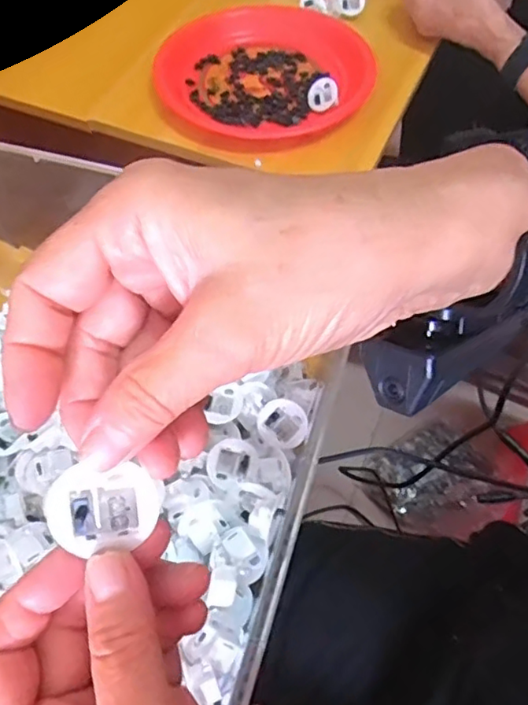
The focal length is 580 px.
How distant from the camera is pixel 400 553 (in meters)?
0.441

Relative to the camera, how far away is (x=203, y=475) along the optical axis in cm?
37.0

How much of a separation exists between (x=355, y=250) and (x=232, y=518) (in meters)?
0.251

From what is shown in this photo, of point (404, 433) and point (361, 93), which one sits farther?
point (404, 433)

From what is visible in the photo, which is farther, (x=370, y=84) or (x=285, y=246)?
(x=370, y=84)

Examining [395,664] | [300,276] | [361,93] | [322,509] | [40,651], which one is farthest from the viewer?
[322,509]

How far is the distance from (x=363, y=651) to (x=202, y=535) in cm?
17.7

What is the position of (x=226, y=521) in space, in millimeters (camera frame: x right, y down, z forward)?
(-23, 104, 358)

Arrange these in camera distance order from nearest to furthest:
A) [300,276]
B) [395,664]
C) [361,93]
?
[300,276] < [395,664] < [361,93]

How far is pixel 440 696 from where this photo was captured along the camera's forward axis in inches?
12.79

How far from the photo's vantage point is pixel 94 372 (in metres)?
0.184

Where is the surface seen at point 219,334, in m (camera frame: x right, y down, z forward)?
(-0.011, -0.005, 0.149)

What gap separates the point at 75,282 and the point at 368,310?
8.4 cm

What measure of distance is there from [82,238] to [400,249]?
0.287 ft

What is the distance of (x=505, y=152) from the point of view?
0.575ft

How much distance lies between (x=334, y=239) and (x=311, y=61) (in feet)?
1.953

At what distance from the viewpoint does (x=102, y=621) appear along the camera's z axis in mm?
172

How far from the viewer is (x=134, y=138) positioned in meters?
0.625

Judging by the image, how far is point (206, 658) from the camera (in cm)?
30.6

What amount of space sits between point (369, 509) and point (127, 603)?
2.518ft

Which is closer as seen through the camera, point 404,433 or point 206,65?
point 206,65

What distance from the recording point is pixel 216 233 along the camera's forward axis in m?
0.152

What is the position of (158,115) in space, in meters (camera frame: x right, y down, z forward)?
(-0.114, -0.256, 0.628)
